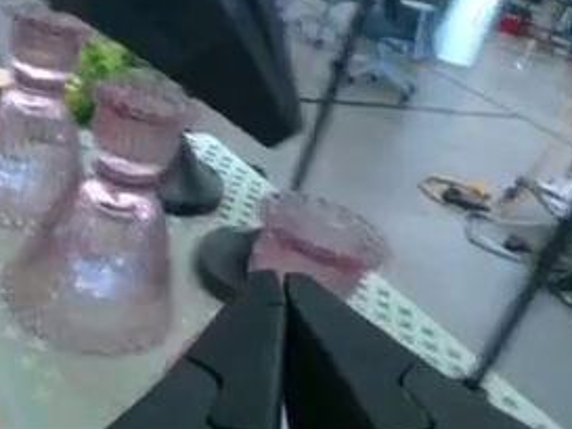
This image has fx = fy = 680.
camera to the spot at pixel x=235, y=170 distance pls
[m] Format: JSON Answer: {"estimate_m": 0.439}
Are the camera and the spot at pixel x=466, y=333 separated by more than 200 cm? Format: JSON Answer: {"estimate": true}
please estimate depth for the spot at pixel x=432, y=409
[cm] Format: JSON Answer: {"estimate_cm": 6.7}
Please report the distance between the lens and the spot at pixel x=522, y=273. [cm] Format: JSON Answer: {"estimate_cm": 313.3}
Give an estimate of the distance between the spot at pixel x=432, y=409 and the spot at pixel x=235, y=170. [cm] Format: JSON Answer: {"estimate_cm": 37.8}
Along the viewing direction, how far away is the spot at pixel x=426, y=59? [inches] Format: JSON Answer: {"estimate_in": 211.0}
